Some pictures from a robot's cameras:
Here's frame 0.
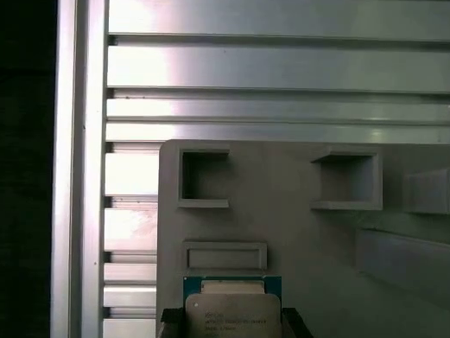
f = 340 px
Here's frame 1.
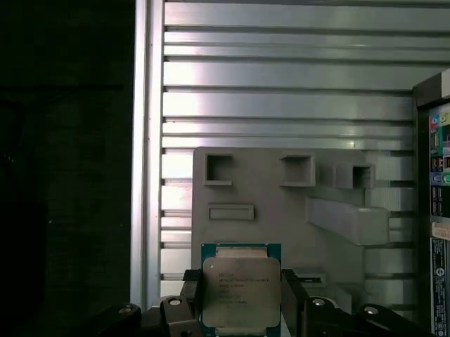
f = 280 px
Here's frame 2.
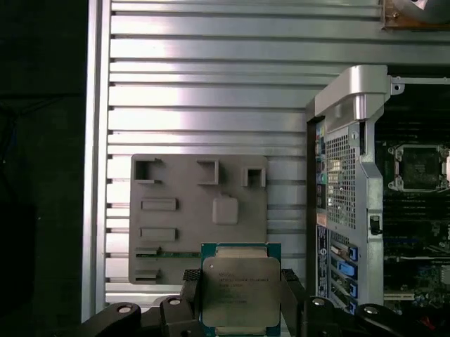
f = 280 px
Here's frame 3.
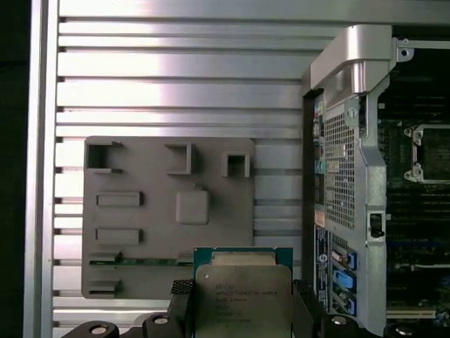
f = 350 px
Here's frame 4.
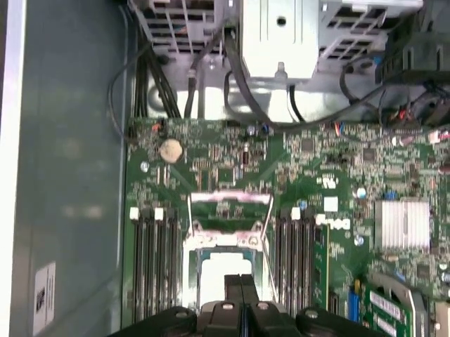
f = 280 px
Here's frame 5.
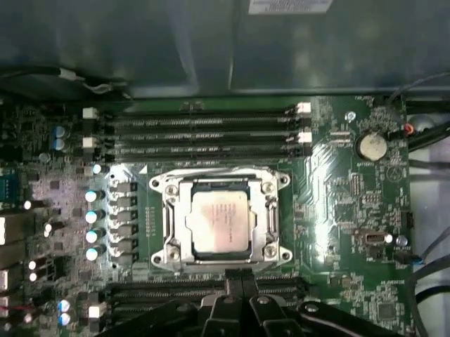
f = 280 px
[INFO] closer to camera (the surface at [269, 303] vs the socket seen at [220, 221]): the surface at [269, 303]
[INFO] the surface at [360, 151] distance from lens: 20.3cm
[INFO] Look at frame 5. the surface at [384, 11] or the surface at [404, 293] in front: the surface at [384, 11]
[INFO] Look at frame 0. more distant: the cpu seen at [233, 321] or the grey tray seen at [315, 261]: the grey tray
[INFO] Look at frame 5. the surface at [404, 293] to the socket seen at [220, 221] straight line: 14.9cm
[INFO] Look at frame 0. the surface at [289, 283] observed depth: 24.1cm
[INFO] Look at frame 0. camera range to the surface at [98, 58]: 25.3cm
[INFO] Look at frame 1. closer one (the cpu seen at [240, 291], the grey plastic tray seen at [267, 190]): the cpu
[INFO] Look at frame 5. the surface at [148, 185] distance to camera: 20.5cm
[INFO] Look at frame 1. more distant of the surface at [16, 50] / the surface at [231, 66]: the surface at [16, 50]
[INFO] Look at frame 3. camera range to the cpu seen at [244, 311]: 15.3cm
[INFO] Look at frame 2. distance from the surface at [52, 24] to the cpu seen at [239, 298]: 159.0cm
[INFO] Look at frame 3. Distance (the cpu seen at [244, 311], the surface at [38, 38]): 45.2cm
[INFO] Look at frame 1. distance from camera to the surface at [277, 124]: 36.0cm
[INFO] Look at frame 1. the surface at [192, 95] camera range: 35.9cm
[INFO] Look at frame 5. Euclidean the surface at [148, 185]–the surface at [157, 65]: 8.7cm
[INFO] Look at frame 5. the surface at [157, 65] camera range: 15.6cm
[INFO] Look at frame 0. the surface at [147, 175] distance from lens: 24.8cm
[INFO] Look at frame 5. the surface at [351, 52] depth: 14.3cm
